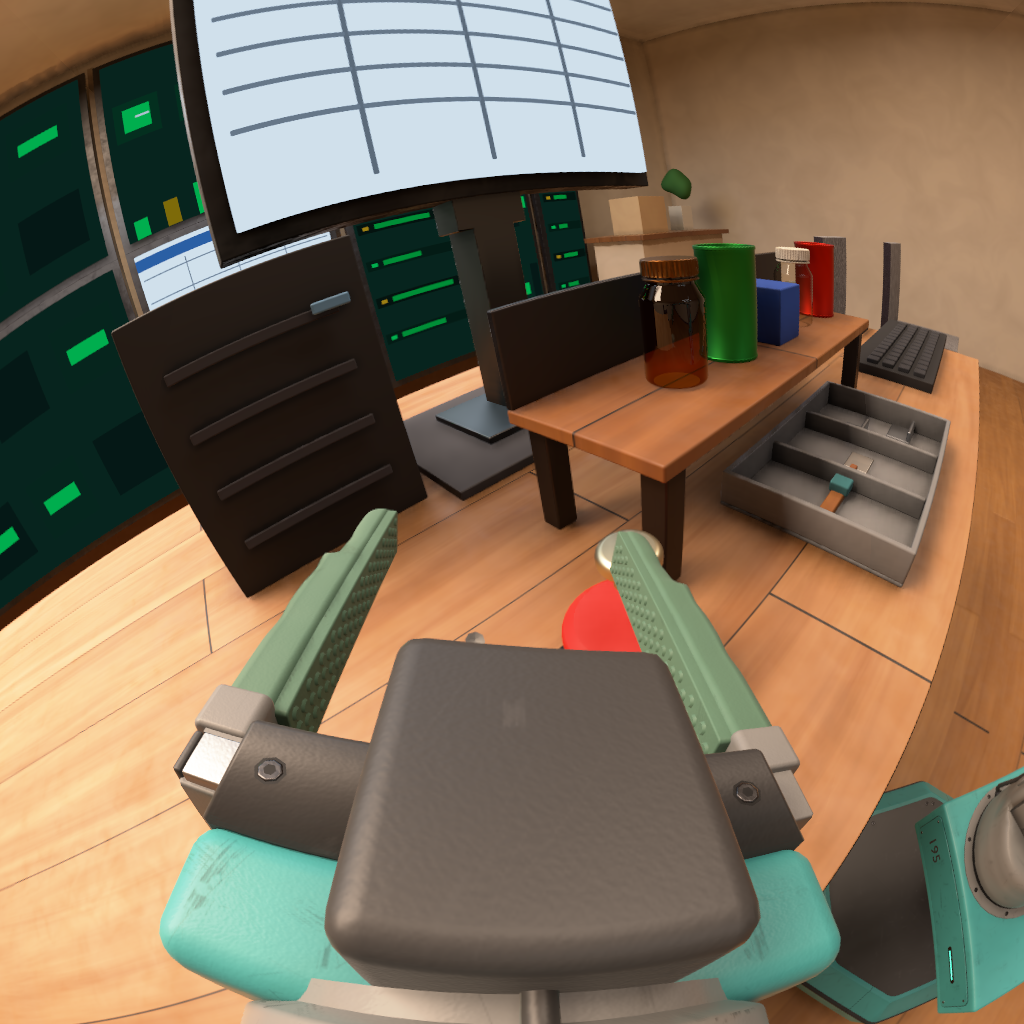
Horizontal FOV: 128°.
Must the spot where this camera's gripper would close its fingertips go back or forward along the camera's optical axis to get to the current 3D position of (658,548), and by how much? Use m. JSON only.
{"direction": "forward", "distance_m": 0.029}

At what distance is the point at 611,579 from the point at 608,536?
0.023 metres

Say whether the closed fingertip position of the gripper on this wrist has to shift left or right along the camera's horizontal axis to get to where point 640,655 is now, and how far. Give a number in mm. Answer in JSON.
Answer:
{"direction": "right", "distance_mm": 17}

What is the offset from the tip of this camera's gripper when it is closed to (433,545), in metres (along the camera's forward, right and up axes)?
(0.246, -0.070, -0.020)

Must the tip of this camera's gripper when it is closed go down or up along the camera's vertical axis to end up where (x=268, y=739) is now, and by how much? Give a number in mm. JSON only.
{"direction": "down", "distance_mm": 22}

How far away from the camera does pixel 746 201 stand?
3.382 meters

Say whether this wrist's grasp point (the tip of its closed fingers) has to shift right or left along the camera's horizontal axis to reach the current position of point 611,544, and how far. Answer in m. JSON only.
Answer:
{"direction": "right", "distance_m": 0.048}

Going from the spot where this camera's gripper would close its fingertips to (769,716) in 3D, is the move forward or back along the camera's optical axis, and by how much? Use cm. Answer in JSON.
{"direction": "forward", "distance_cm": 4.7}

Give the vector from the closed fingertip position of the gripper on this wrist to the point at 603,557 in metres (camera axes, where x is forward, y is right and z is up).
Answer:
(0.032, 0.043, -0.009)

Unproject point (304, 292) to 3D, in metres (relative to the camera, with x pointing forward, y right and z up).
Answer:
(0.329, -0.176, 0.186)

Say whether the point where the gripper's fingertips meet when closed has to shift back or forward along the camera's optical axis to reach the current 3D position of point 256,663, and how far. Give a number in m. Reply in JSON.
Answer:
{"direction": "back", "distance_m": 0.088}

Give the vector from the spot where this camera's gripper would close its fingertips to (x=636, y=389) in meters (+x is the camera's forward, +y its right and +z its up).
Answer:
(0.172, 0.100, 0.107)

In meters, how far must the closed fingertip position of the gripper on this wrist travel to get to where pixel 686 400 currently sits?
0.212

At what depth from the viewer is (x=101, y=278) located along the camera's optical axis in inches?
60.44

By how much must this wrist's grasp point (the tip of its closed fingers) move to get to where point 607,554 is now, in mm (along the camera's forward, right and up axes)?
(33, 45, -8)

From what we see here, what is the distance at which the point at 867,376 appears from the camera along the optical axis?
56.3cm

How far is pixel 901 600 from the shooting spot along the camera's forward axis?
0.246m

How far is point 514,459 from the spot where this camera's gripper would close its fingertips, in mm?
334

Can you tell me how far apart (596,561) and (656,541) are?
2.9cm
